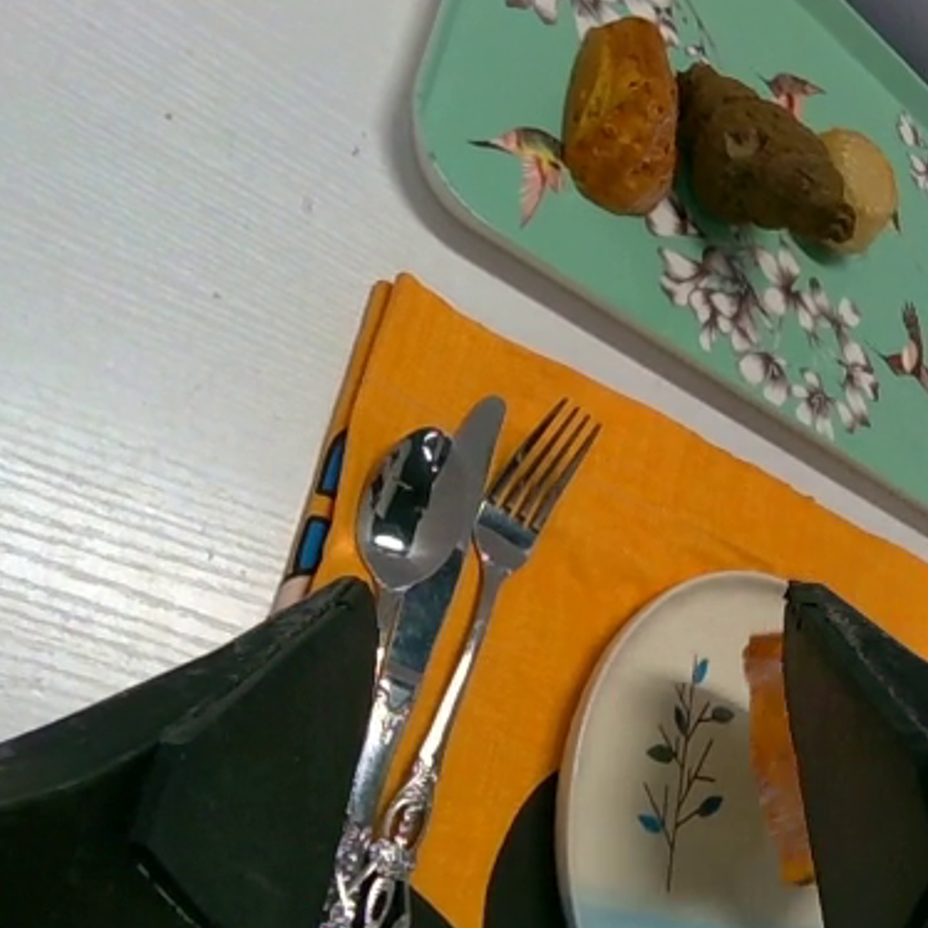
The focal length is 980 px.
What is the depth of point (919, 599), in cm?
51.5
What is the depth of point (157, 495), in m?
0.284
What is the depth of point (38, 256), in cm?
27.8
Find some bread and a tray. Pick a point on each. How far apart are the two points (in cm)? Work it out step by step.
Bread: pixel (621, 105), depth ≈ 41.3 cm
Tray: pixel (892, 353), depth ≈ 56.2 cm
Difference in the image plane ≈ 17.9 cm
Depth difference = 56.2 − 41.3 = 14.9 cm
Distance = √(difference in the image plane² + depth difference²) = √(17.9² + 14.9²) = 23.3 cm
